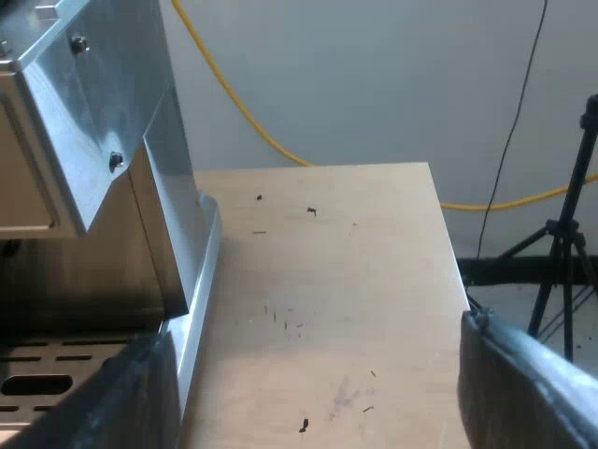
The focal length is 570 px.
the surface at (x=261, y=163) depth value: 1.4 m
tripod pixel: (x=570, y=243)
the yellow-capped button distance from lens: not in this picture
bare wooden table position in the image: (x=327, y=281)
